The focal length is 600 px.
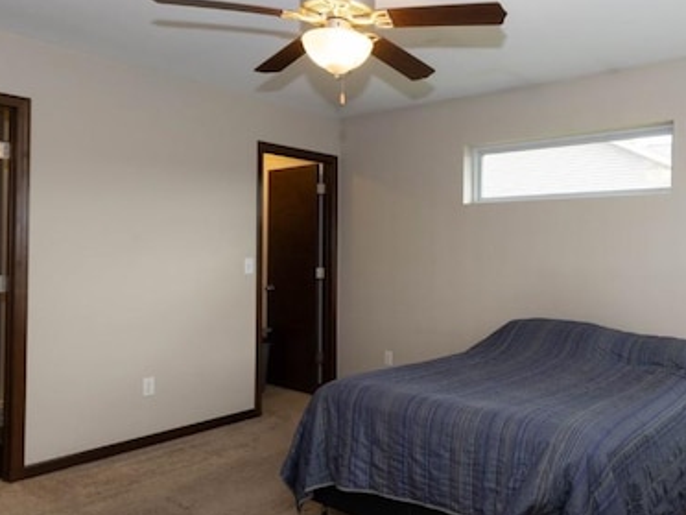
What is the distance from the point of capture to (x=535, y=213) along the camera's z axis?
3.89 meters

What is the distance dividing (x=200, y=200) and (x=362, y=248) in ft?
4.50

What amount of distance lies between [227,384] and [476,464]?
8.94 feet

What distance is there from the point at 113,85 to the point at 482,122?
7.86ft

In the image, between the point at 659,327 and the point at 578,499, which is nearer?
the point at 578,499

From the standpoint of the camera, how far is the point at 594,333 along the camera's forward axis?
3.26 meters

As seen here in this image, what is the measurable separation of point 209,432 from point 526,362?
2.29 metres

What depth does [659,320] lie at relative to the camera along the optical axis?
3311 millimetres

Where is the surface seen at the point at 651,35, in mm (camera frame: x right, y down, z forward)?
(1621, -1161, 2962)

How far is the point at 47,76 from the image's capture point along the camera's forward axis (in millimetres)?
3593

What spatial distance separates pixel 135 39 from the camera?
3.48 meters

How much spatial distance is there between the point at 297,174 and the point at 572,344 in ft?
9.64

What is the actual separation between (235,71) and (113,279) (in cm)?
151

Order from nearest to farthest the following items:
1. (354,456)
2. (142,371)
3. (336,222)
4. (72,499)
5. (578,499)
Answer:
(578,499) < (354,456) < (72,499) < (142,371) < (336,222)

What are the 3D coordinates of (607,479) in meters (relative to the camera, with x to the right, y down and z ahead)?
(0.84, 0.70, 1.78)

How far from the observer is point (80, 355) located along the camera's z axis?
370 cm

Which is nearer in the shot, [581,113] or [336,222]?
[581,113]

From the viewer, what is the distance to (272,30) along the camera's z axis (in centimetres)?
317

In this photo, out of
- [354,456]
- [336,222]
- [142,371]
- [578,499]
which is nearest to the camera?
[578,499]

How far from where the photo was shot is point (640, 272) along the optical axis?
11.1 ft

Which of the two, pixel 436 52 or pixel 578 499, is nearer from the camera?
pixel 578 499

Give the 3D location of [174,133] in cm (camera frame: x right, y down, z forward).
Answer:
(-108, -81, 414)

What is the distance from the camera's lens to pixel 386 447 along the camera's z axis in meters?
2.35
